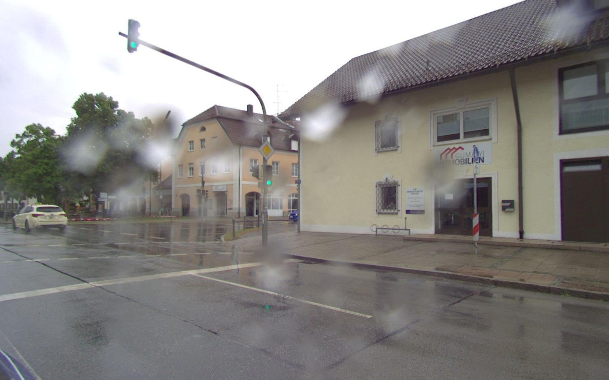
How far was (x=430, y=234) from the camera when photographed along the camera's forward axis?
1449 centimetres

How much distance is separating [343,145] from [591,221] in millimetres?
10083

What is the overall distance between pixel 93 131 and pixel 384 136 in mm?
34809

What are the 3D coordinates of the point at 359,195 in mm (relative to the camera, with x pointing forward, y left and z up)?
(16914, -2610, -279)

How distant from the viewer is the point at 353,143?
56.6ft

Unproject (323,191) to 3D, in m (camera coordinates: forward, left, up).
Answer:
(18.44, -1.00, -0.10)

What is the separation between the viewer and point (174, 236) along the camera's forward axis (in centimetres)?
4617

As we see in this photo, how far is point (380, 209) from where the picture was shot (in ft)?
53.2

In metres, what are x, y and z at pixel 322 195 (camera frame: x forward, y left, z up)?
(18.47, -0.91, -0.27)

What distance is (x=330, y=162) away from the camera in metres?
18.2

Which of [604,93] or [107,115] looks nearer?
[604,93]

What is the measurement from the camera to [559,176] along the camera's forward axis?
38.3 ft

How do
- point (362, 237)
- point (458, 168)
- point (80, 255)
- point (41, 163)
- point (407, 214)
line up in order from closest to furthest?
point (80, 255)
point (458, 168)
point (407, 214)
point (362, 237)
point (41, 163)

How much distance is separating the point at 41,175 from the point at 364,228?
1935 inches

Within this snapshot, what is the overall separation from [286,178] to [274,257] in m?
32.6

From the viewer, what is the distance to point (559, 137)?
1171 centimetres

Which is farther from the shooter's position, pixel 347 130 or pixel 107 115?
pixel 107 115

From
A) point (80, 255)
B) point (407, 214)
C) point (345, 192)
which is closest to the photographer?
point (80, 255)

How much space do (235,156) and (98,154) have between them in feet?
43.9

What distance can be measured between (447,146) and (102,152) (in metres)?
34.4

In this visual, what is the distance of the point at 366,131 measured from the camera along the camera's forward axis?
16758mm

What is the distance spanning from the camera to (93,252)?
11.3 m

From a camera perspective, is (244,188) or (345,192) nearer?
(345,192)
